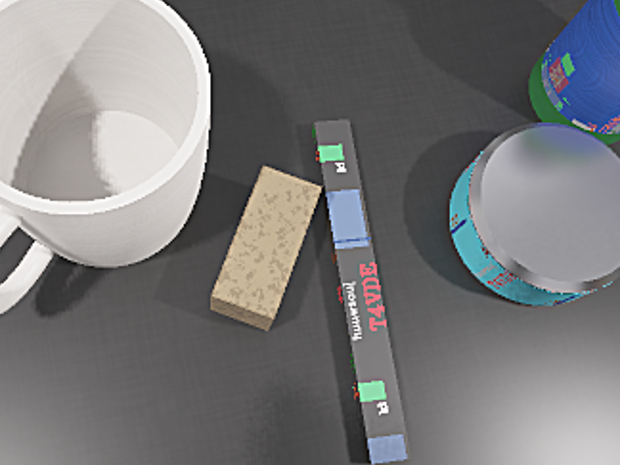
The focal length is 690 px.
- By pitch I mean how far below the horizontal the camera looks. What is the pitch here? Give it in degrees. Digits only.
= 70
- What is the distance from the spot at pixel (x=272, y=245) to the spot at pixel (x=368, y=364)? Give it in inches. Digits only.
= 2.8
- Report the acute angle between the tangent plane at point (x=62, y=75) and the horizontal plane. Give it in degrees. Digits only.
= 85
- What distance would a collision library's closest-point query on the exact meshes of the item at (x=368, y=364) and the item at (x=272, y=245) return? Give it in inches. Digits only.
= 0.2
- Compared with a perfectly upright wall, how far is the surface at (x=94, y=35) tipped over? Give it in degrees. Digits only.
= 2
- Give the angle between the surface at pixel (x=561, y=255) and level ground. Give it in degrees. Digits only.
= 0
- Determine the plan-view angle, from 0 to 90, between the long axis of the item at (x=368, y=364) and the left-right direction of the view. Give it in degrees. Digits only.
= 81
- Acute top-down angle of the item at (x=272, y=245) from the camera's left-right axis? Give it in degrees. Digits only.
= 71
